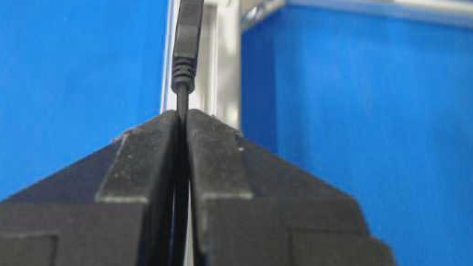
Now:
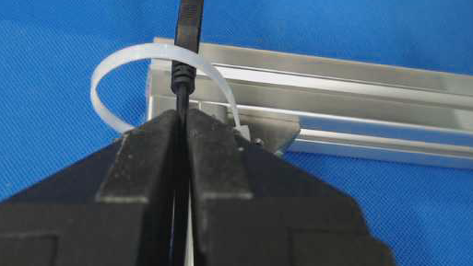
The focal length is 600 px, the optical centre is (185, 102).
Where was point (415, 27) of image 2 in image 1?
out of view
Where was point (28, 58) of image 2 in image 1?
out of view
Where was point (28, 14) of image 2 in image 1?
out of view
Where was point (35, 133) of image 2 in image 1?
out of view
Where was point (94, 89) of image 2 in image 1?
out of view
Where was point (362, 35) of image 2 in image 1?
out of view
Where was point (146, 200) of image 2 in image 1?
on the gripper
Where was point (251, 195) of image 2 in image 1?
on the gripper
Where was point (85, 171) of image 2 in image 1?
on the gripper
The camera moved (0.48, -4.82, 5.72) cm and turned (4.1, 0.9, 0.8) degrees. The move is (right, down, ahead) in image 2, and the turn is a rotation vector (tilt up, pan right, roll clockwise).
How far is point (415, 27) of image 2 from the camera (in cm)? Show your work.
Same point in image 1: out of view, so can't triangulate
Depth ≈ 30.4 cm
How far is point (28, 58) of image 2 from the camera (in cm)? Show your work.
Same point in image 1: out of view, so can't triangulate
Depth ≈ 25.8 cm
